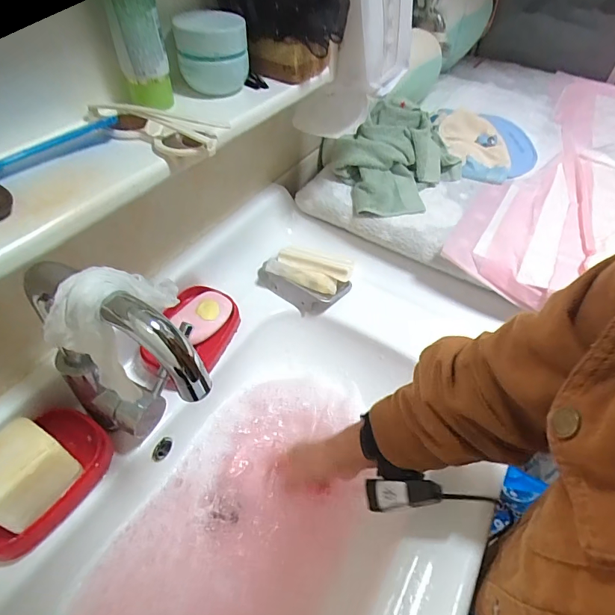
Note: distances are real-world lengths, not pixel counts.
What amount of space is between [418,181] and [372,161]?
85 mm

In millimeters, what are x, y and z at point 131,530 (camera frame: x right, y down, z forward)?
(-196, 248, 470)

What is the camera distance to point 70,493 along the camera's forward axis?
1.282 ft

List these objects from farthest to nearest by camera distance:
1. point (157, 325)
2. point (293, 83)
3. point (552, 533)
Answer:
point (293, 83)
point (157, 325)
point (552, 533)

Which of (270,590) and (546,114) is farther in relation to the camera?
(546,114)

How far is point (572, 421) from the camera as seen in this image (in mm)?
189

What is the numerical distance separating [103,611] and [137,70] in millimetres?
507

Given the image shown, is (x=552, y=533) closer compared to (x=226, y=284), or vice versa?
(x=552, y=533)

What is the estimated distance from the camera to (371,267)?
63.1 cm

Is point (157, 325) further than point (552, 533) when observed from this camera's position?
Yes

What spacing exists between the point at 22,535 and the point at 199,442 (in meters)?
0.20

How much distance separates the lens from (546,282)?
20.61 inches

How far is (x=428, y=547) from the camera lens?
15.69 inches

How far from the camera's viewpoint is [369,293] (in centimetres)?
61.5

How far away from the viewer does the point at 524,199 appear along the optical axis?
65.4 cm

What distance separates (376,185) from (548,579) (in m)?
0.54

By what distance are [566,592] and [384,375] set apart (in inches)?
15.19

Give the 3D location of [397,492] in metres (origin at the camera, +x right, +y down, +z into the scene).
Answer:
(0.087, 0.177, 0.396)

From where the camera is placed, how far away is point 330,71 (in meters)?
0.46

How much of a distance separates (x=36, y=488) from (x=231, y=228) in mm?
390

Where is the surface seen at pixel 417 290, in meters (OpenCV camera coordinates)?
(0.162, -0.025, 0.610)

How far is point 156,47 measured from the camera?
34.7 centimetres

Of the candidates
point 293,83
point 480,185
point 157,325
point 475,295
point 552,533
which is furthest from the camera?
point 480,185
